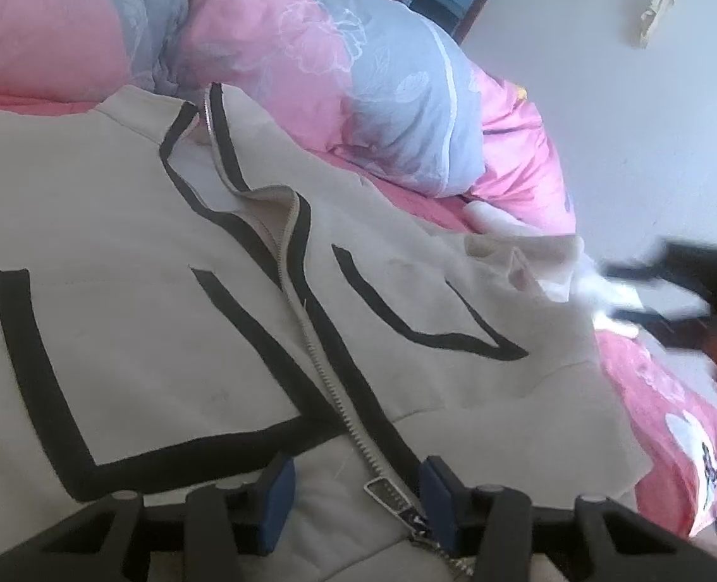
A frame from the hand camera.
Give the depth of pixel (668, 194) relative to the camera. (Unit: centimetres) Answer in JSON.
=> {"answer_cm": 129.7}
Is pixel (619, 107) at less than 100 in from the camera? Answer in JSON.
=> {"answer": true}
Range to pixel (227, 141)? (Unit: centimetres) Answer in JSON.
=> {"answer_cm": 43.4}
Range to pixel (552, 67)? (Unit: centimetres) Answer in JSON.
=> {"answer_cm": 164.1}
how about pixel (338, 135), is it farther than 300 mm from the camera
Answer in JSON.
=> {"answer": true}
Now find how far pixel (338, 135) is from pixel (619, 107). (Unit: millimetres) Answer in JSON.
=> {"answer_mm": 1321}
